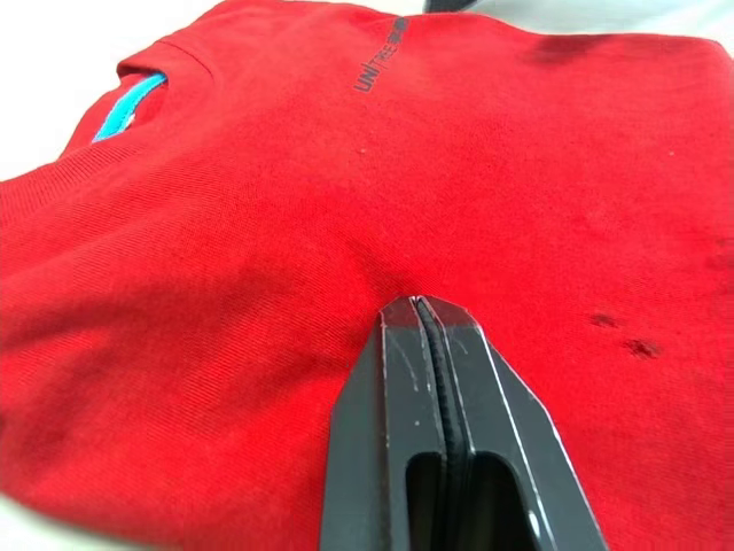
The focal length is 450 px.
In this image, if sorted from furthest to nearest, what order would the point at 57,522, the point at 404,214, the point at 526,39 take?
the point at 526,39, the point at 404,214, the point at 57,522

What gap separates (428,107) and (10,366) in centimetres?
11.9

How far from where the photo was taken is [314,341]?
91 millimetres

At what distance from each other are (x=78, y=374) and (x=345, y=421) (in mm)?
56

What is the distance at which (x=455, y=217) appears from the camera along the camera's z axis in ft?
0.362

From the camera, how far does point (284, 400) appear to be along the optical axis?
0.279ft

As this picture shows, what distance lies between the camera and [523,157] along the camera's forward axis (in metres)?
0.124

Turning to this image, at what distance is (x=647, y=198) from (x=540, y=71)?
5.9 centimetres

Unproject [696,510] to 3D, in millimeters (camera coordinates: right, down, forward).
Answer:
(55, 39, 73)

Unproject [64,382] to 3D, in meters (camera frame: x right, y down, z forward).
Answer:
(-0.056, 0.020, 0.083)

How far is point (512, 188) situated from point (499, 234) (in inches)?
0.62

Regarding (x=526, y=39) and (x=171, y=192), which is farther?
(x=526, y=39)

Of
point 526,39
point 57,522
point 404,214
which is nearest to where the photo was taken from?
point 57,522

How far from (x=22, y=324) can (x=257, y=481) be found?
5.6cm

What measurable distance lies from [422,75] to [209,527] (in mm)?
134

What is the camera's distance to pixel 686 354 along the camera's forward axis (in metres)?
0.091

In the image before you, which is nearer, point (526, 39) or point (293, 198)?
point (293, 198)

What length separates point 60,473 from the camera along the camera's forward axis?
77mm

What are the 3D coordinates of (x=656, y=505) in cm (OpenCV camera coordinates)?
(4.8, 3.8, 7.4)

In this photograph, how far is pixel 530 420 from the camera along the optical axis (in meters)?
0.061

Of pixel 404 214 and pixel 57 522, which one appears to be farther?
pixel 404 214

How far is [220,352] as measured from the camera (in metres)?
0.088

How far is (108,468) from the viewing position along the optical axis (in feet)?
0.254
